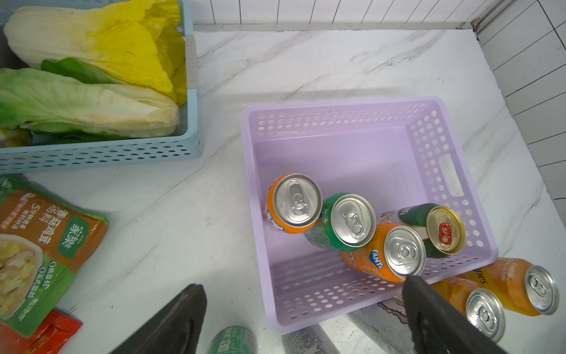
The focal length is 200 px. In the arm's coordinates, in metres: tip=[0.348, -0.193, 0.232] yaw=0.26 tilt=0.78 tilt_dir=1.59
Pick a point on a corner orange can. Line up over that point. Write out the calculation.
Corner orange can: at (293, 202)
Where the gripper would land: (265, 261)
Offset right in the image ≈ 0.025 m
Offset up in the image ≈ 0.058 m
Image right, in the arm's axes = (cos(yaw), sin(yaw)) = (cos(0.26), sin(0.26)) = (0.966, 0.257)
Image up, in the arm's axes = (-sin(yaw), cos(yaw)) = (-0.257, 0.966)
Move = offset right * image right + offset up * image up = 0.025 * (0.966, 0.257) + 0.058 * (-0.257, 0.966) = (0.009, 0.062) m
Target = tip + move = (0.348, -0.193) + (0.009, 0.062) = (0.357, -0.131) m
Length of the move = sqrt(0.009^2 + 0.062^2) = 0.063 m
Already lined up (within 0.02 m)? 0.063 >= 0.02, so no
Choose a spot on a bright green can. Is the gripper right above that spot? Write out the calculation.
Bright green can: at (342, 230)
Where the gripper would land: (265, 261)
Offset right in the image ≈ 0.079 m
Offset up in the image ≈ 0.031 m
Image right, in the arm's axes = (cos(yaw), sin(yaw)) = (cos(0.26), sin(0.26)) = (0.966, 0.257)
Image up, in the arm's axes = (-sin(yaw), cos(yaw)) = (-0.257, 0.966)
Move = offset right * image right + offset up * image up = 0.079 * (0.966, 0.257) + 0.031 * (-0.257, 0.966) = (0.068, 0.050) m
Target = tip + move = (0.348, -0.193) + (0.068, 0.050) = (0.416, -0.143) m
Length of the move = sqrt(0.068^2 + 0.050^2) = 0.084 m
Lined up (within 0.02 m)? 0.084 >= 0.02, so no
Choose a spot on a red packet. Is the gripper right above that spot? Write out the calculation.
Red packet: at (57, 327)
Where the gripper would land: (265, 261)
Offset right in the image ≈ -0.226 m
Offset up in the image ≈ -0.066 m
Image right, in the arm's axes = (cos(yaw), sin(yaw)) = (cos(0.26), sin(0.26)) = (0.966, 0.257)
Image up, in the arm's axes = (-sin(yaw), cos(yaw)) = (-0.257, 0.966)
Move = offset right * image right + offset up * image up = -0.226 * (0.966, 0.257) + (-0.066) * (-0.257, 0.966) = (-0.201, -0.122) m
Target = tip + move = (0.348, -0.193) + (-0.201, -0.122) = (0.147, -0.315) m
Length of the move = sqrt((-0.201)^2 + (-0.122)^2) = 0.235 m
Lined up (within 0.02 m)? 0.235 >= 0.02, so no
